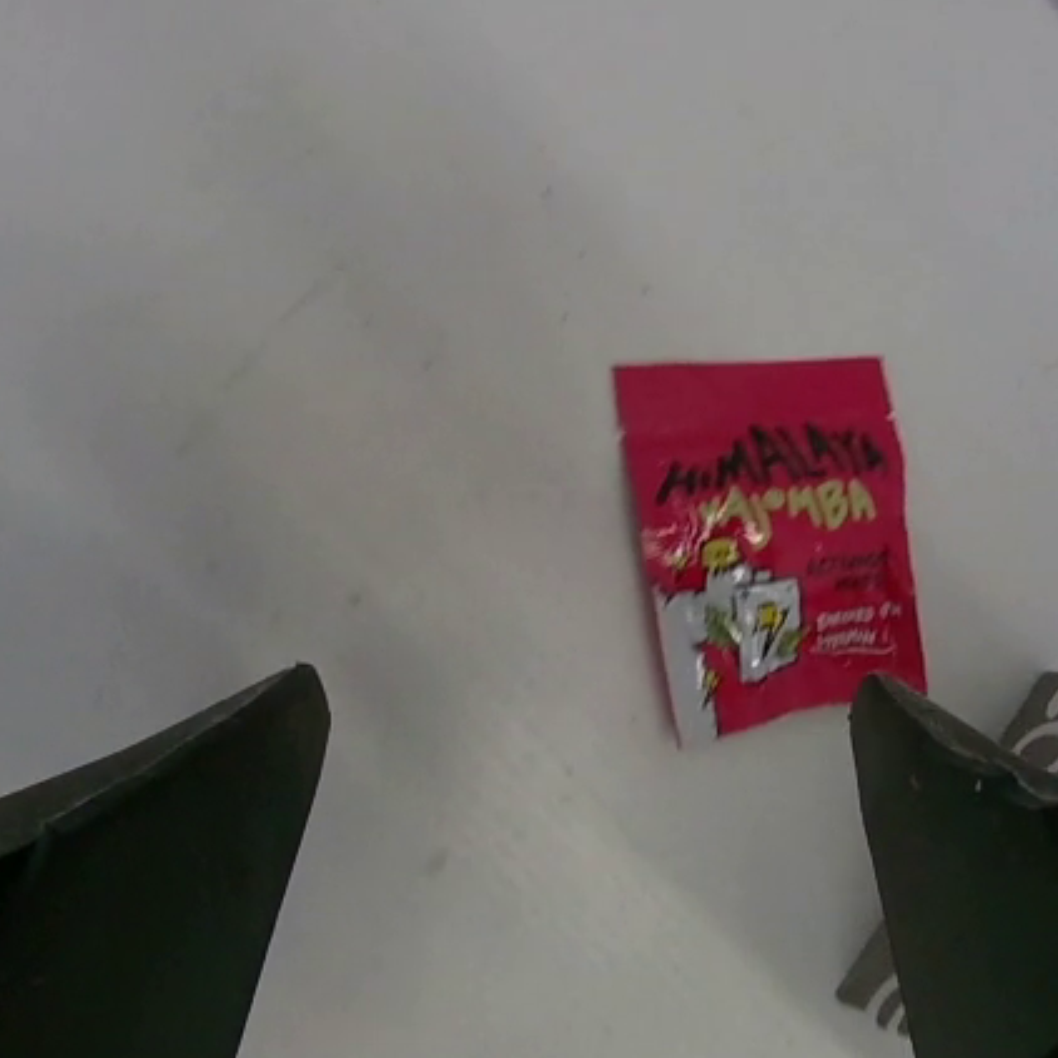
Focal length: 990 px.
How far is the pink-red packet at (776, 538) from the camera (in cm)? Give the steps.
Physical size ≈ 10.2 cm
Edges: (746, 362), (806, 711)
Size in pixels = √((806 − 746)² + (711 − 362)²) = 354 px
Distance = focal length × physical size / size in pixels = 990 × 10.2 / 354 = 28.5 cm
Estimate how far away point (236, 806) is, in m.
0.117
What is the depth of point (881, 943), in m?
0.293
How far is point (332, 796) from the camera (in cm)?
23.9
